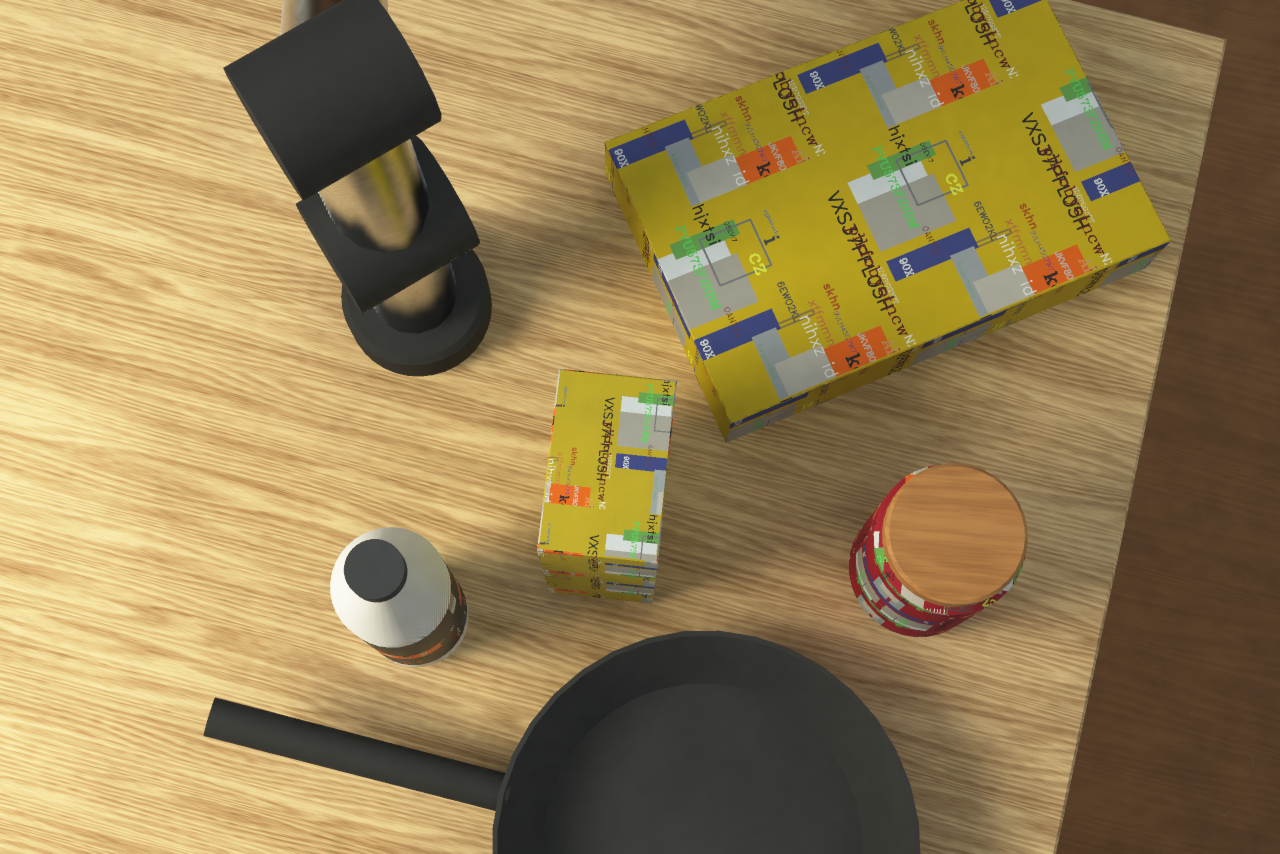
How far does the camera sit from the box at pixel 606,485? I need it in centimeters. Reply in plain English. Answer: The camera is 91.9 centimetres from the box at pixel 606,485.
Estimate the camera's range to the bottle at pixel 400,597. I need it in centimeters. Reply in plain English. Answer: About 90.2 centimetres.
Work out how far the jar at pixel 938,550 is from the camera's viewpoint. I need it in centimeters. Reply in plain English. Answer: It's 94.3 centimetres away.
